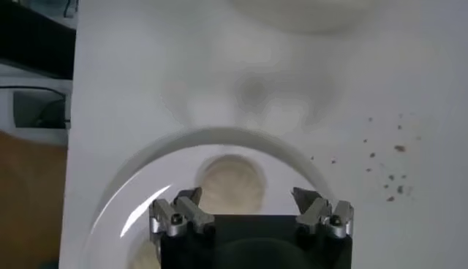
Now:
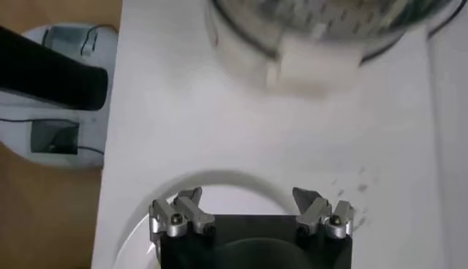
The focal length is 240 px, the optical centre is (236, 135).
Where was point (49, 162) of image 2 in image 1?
[36, 137]
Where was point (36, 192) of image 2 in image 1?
[30, 171]
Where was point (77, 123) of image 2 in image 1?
[63, 95]
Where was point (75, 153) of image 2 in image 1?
[63, 127]
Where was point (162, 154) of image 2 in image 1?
[145, 109]
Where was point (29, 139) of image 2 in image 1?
[12, 111]
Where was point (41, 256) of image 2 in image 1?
[39, 235]
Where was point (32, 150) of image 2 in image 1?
[17, 125]
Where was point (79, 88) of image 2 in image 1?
[61, 53]
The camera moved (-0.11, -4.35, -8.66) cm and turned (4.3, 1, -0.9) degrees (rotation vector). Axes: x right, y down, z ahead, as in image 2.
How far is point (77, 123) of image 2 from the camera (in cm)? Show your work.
In image 1: (63, 95)
Lens distortion: small
With the camera's turn undone = (63, 95) rotated by (-4.3, -1, 0.9) degrees = (59, 110)
Parallax in x = 59 − 77 = -18 px
Pixels from centre = 59 − 236 = -177 px
Depth = (focal length × move right − pixels from centre × move ahead) ÷ parallax = (240 × (-0.11) − (-177) × (-8.66)) ÷ (-18) = (-26.4 − 1532.82) ÷ (-18) = -1559.22 ÷ (-18) = 86.6 cm
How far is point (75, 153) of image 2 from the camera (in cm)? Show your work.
In image 1: (63, 127)
Lens distortion: small
With the camera's turn undone = (63, 127) rotated by (-4.3, -1, 0.9) degrees = (57, 142)
Parallax in x = 57 − 75 = -18 px
Pixels from centre = 57 − 236 = -179 px
Depth = (focal length × move right − pixels from centre × move ahead) ÷ parallax = (240 × (-0.11) − (-179) × (-8.66)) ÷ (-18) = (-26.4 − 1550.14) ÷ (-18) = -1576.54 ÷ (-18) = 87.6 cm
